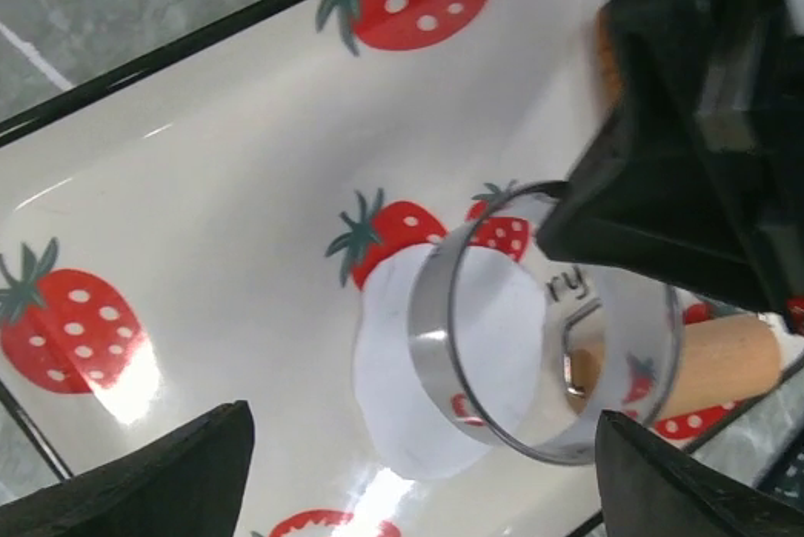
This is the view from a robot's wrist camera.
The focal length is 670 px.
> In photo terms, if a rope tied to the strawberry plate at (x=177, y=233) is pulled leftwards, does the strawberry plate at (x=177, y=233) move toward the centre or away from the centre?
Away from the centre
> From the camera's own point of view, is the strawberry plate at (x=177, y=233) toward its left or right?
Left
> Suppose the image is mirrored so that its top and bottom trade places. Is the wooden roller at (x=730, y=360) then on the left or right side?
Right
